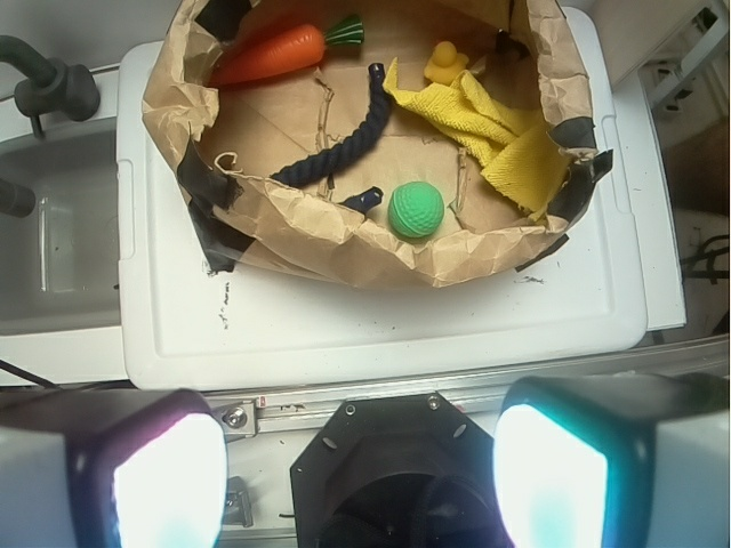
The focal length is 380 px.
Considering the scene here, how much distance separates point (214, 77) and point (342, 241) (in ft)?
0.621

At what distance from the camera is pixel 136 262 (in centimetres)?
28.6

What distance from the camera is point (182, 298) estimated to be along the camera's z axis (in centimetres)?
28.4

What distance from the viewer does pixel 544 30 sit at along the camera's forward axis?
0.192 m

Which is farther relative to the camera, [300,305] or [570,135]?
[300,305]

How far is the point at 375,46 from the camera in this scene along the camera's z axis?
0.293m

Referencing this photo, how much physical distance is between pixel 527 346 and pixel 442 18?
0.259 metres

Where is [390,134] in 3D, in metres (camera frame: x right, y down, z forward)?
(0.033, -0.114, 0.293)

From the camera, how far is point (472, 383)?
27.7 cm

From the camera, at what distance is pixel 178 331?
0.926 feet

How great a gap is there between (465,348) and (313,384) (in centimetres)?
11.6

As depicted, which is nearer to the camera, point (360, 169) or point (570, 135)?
point (570, 135)

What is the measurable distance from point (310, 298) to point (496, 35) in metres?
0.249

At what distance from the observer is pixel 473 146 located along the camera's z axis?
279mm

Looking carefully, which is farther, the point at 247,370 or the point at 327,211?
the point at 247,370

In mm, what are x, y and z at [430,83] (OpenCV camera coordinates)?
(65, -154, 291)

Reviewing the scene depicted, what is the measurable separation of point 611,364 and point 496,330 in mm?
98

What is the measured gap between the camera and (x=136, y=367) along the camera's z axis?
0.922 ft

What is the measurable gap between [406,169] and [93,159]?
10.53 inches

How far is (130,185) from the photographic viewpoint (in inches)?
11.45

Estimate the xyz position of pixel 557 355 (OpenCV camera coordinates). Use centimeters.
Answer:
(15.9, 5.7, 27.8)
